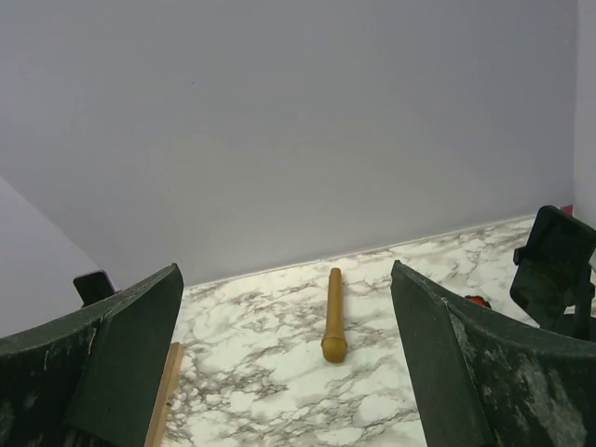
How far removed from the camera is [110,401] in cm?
9.3

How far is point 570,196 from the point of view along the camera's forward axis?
74.1 cm

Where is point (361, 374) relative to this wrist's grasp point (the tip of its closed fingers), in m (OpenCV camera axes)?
(0.115, 0.245, 0.497)

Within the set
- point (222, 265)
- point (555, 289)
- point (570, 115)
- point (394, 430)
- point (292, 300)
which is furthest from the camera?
point (222, 265)

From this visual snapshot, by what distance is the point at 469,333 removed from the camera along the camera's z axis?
0.268ft

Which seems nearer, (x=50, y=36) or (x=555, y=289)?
(x=555, y=289)

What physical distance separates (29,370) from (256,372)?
726 millimetres

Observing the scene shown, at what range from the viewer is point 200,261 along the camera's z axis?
99.8 centimetres

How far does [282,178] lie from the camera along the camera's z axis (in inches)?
31.40

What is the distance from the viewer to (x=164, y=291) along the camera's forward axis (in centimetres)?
13.0

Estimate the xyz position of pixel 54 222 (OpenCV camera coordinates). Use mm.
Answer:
(-659, -9, 969)

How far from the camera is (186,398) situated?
29.86 inches

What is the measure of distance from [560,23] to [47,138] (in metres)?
1.004

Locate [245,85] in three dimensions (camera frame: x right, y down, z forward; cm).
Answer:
(-10.3, -26.1, 67.8)

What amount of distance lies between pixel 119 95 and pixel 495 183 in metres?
0.780

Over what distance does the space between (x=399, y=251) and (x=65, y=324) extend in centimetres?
80.4

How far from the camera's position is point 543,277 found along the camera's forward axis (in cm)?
42.3

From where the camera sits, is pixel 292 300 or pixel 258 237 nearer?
pixel 292 300

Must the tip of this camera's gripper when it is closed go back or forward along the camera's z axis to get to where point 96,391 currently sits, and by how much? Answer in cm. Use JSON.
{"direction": "back", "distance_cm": 6.2}

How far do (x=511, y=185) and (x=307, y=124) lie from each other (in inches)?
17.13

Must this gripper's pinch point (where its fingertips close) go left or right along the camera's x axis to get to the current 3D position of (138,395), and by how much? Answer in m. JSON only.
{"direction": "left", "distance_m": 0.043}

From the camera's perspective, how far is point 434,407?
10.2cm

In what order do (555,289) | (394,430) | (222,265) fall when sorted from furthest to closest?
1. (222,265)
2. (394,430)
3. (555,289)

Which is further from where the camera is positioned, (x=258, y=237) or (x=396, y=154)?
(x=258, y=237)

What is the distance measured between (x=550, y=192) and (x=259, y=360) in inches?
27.32

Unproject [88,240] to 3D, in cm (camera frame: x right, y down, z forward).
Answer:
(-58.9, 4.2, 100.4)

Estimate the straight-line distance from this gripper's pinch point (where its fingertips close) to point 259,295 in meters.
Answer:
0.786
